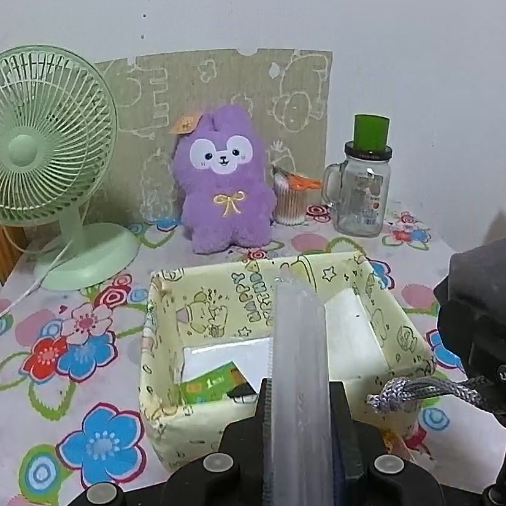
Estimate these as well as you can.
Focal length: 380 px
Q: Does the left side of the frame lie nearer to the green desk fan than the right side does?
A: yes
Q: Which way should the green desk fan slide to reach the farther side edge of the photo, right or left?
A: right
